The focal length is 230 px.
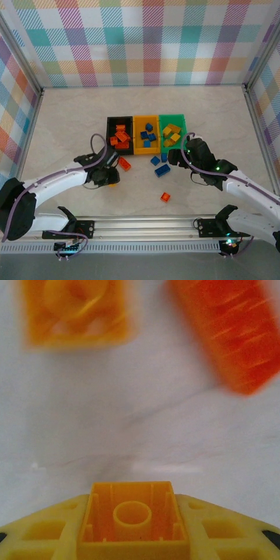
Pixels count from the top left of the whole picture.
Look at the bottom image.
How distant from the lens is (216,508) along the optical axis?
0.078 meters

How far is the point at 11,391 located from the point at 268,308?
4.75 inches

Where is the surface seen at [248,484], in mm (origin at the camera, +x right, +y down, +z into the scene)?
(71, 43, 152)

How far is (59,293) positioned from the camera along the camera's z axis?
0.216ft

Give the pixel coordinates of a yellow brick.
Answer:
(133, 520)

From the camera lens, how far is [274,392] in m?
0.139

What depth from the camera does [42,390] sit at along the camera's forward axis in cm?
10.6

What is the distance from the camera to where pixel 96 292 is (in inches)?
2.66

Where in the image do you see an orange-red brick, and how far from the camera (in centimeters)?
[233, 332], 10.1 centimeters

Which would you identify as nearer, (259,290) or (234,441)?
(259,290)

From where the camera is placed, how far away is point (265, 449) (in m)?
0.148

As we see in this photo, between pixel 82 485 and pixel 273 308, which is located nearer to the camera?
pixel 273 308

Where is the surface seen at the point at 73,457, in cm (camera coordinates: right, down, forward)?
(-3.5, 1.9, 11.7)

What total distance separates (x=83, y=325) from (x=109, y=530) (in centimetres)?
7.8

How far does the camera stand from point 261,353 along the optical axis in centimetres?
10.7

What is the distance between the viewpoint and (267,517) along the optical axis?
0.537ft

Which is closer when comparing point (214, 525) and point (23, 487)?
point (214, 525)

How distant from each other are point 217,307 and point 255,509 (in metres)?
0.134

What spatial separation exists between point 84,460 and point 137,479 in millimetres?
32
